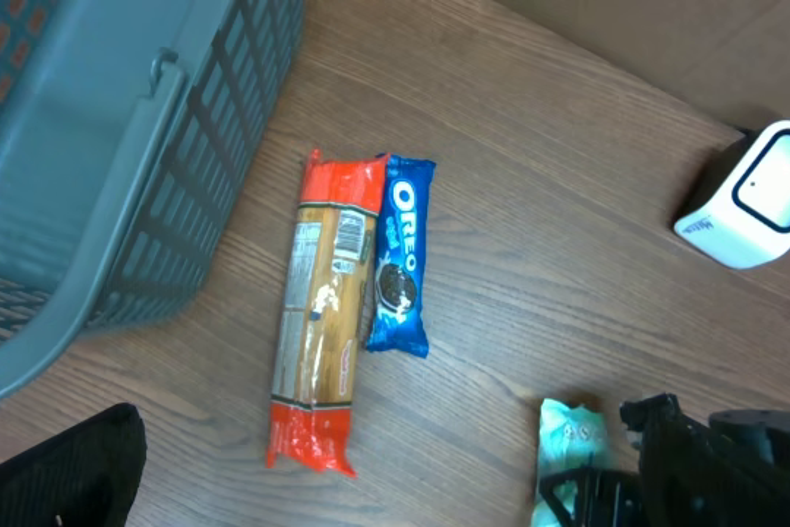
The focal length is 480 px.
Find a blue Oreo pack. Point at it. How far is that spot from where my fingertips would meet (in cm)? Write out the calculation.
Where the fingertips would meet: pixel (382, 433), depth ~ 9.5 cm
Blue Oreo pack: pixel (400, 334), depth ~ 44.1 cm
Ahead = object depth - fingertip depth = 44.1 - 9.5 = 34.6 cm
Right of the fingertips ~ 1.3 cm
Down from the fingertips ~ 3.1 cm
Total distance = sqrt(ahead**2 + right**2 + down**2) = sqrt(34.6**2 + 1.3**2 + 3.1**2) = 34.8 cm
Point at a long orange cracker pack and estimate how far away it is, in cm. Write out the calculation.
Position in the image: (344, 183)
Edge pixels: (310, 466), (341, 163)
Size in the image = sqrt((341 - 310)**2 + (466 - 163)**2) = 305 px
Physical size ~ 27.2 cm
Distance = focal length * physical size / size in the image = 480 * 27.2 / 305 = 42.8 cm
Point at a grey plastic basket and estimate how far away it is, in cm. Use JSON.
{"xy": [97, 100], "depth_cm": 47.2}
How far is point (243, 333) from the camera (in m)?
0.462
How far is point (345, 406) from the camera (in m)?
0.436
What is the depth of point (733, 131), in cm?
53.9
